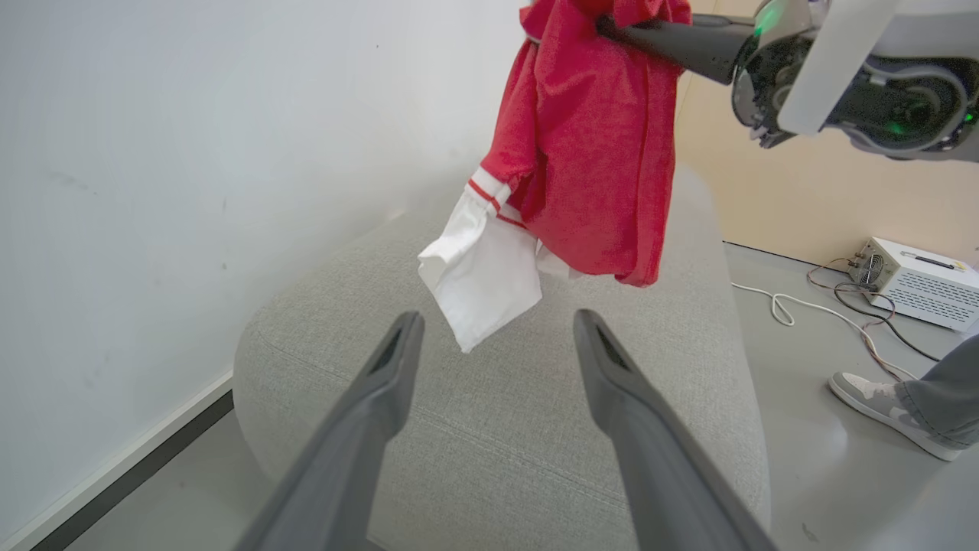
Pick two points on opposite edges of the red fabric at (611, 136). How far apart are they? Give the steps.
Actual size ≈ 10.5 cm
Edge pixels: (497, 122), (673, 144)
Apparent size = √((673 − 497)² + (144 − 122)²) = 177 px
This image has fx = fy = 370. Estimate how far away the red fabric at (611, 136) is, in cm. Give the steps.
Distance = focal length × actual size / apparent size = 370 × 10.5 / 177 = 21.9 cm
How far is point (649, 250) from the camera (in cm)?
24.4
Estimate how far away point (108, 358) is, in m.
0.465
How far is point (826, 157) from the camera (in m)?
1.287
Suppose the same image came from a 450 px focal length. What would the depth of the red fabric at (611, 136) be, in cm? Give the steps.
Distance = focal length × actual size / apparent size = 450 × 10.5 / 177 = 26.7 cm
